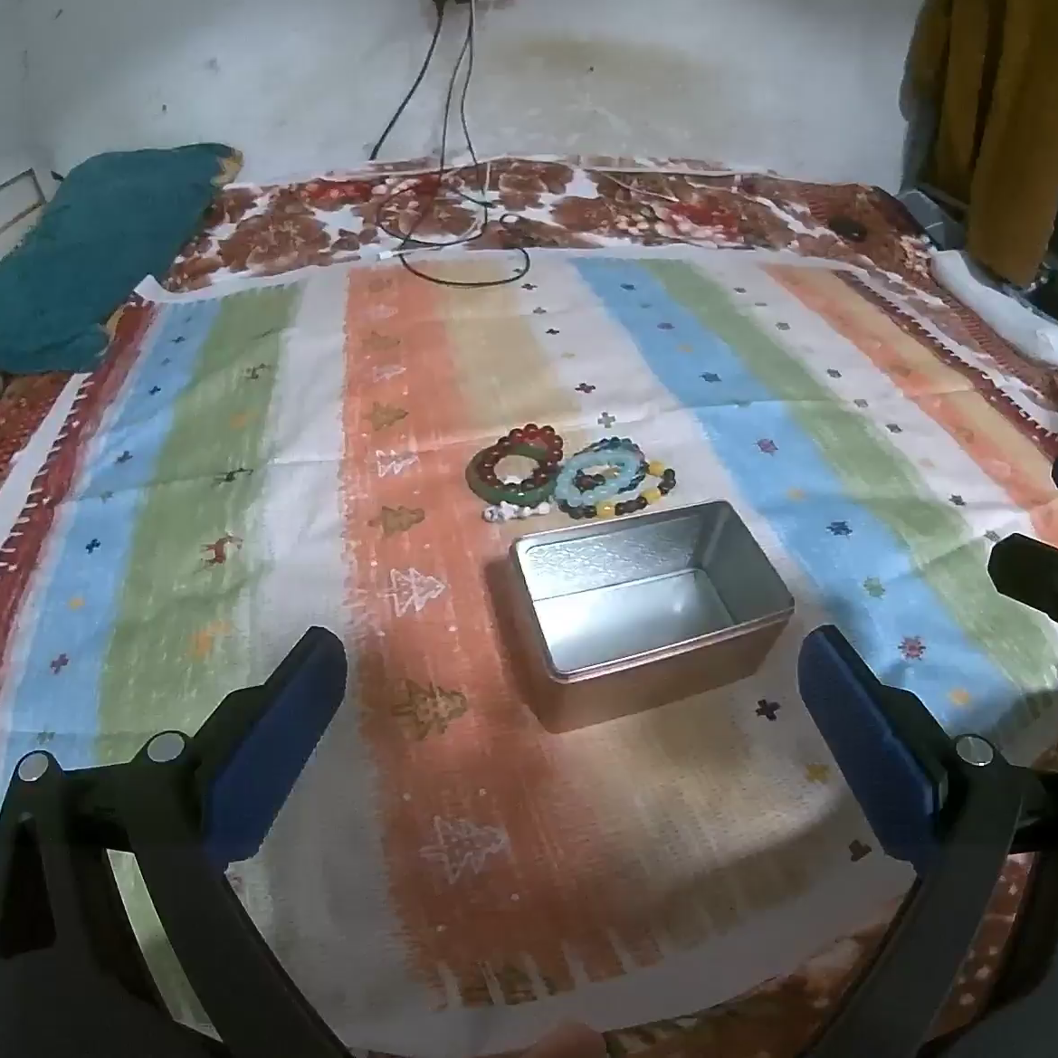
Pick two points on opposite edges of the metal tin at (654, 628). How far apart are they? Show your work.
Actual size ~ 10.9 cm
Edge pixels: (625, 518), (674, 700)
Size in pixels = sqrt((674 - 625)**2 + (700 - 518)**2) = 188 px
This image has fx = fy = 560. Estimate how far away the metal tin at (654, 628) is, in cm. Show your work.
Depth = focal length * actual size / size in pixels = 560 * 10.9 / 188 = 32.5 cm
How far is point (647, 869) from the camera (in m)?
0.22
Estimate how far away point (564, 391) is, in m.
0.53
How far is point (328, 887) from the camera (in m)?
0.19
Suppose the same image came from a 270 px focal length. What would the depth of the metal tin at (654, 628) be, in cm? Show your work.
Depth = focal length * actual size / size in pixels = 270 * 10.9 / 188 = 15.7 cm
